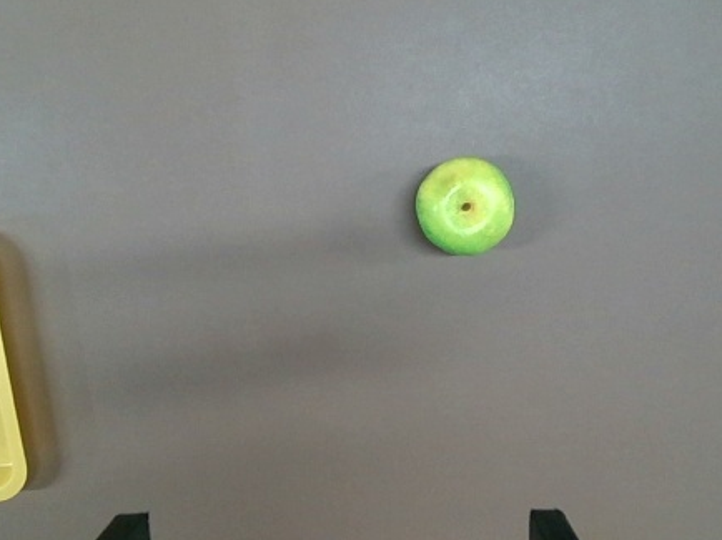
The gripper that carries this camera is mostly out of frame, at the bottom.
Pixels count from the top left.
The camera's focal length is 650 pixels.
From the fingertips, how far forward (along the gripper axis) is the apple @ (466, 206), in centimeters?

36.5

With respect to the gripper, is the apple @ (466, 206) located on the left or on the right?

right

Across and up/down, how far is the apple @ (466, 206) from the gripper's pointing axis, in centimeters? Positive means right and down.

8.1, -8.5

